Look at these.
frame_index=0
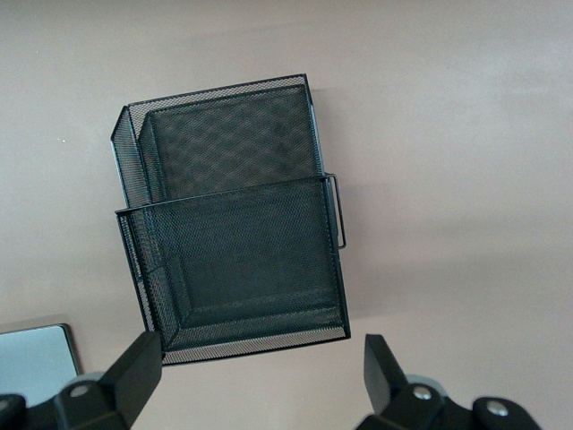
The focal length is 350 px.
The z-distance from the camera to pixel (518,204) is twenty-one inches.
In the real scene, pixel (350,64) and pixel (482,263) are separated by fifteen inches, point to point.
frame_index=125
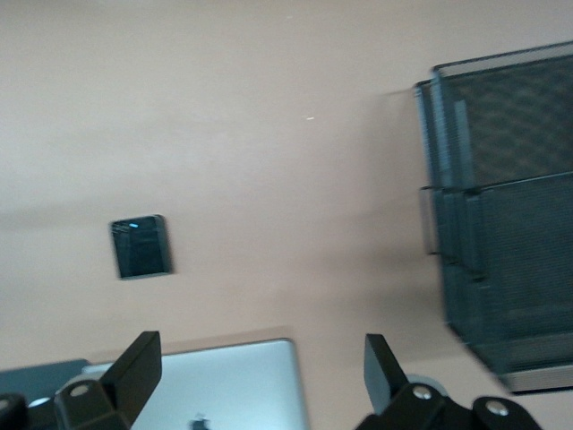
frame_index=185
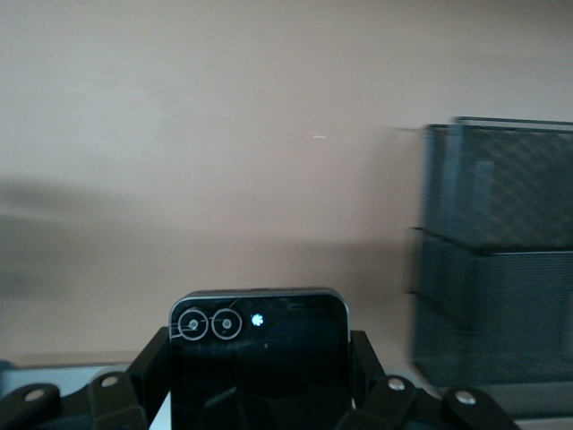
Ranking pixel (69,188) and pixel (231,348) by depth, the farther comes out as pixel (69,188).
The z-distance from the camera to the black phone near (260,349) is five inches.
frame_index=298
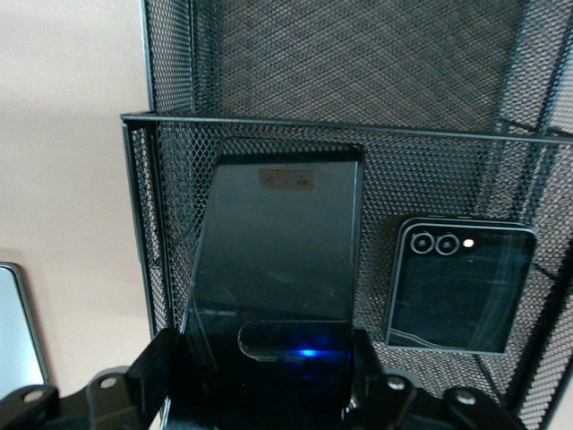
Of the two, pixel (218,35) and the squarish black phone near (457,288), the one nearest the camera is the squarish black phone near (457,288).
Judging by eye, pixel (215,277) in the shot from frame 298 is six inches from the camera.
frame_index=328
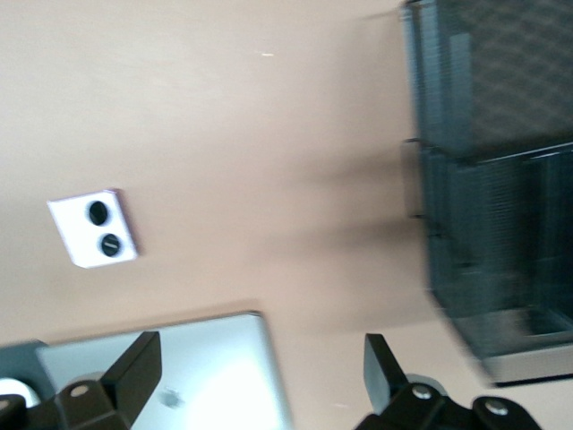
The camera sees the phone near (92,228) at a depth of sixteen inches.
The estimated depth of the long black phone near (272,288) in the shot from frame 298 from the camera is six inches.
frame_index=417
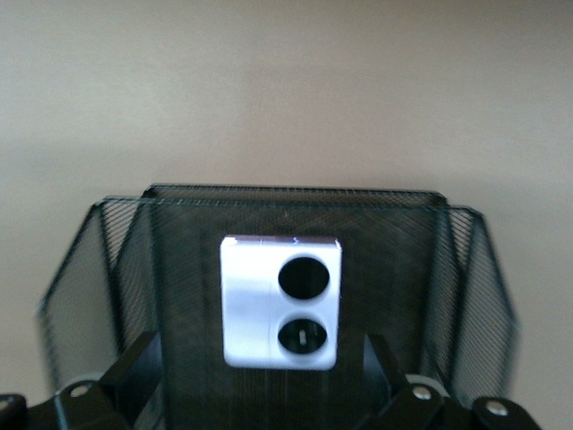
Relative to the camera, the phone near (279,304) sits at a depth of nine inches.
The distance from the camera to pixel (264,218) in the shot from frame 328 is sixteen inches.
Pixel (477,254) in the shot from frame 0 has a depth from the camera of twenty-two inches.
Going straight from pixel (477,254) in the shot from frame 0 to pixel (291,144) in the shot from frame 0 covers fourteen inches.
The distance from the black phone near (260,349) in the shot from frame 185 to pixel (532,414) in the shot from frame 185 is sixteen inches.
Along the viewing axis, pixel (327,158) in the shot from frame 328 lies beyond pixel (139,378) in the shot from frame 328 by ten inches.
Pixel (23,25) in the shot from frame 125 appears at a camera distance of eighteen inches.
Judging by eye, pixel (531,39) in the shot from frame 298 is ten inches from the camera.
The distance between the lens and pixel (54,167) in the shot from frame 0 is twenty-one inches.
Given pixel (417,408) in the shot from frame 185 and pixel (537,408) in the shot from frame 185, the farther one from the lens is pixel (537,408) in the shot from frame 185.
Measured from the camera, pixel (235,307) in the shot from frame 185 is five inches away.
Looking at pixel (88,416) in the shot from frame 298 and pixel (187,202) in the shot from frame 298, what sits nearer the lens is pixel (88,416) in the shot from frame 298.
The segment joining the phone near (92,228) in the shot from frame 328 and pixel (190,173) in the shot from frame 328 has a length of five inches.
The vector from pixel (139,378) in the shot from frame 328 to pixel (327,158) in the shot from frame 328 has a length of twelve inches.
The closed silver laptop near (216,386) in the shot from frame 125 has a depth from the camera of nineteen inches.
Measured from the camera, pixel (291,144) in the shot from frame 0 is twenty-one inches away.
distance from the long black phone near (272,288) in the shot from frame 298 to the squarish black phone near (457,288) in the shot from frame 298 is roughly four inches
